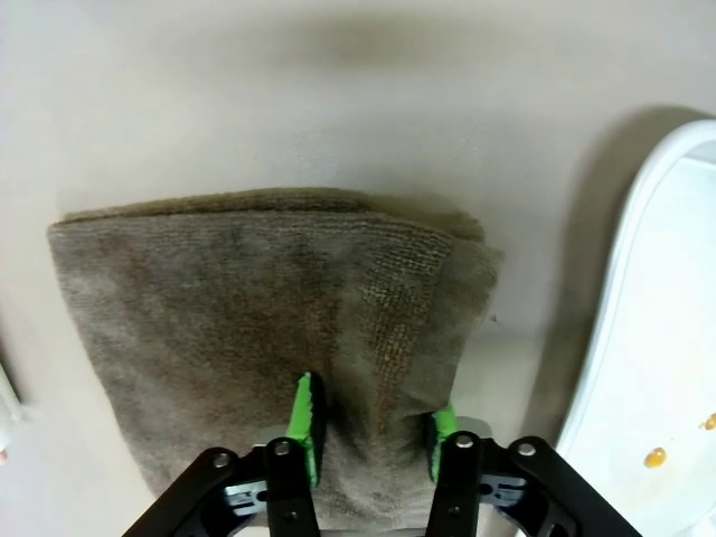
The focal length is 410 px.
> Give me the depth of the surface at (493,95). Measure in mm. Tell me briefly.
119 millimetres.
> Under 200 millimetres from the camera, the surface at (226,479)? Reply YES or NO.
YES.
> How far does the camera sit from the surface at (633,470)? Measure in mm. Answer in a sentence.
I'd say 189 millimetres.
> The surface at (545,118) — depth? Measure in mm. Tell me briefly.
Estimated at 121 millimetres.
